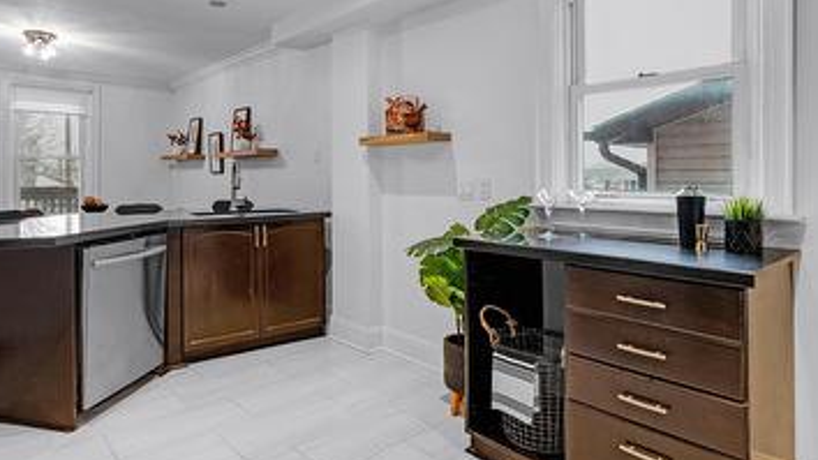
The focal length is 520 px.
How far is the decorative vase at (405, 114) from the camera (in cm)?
335.6
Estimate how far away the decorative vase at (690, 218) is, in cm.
191.7
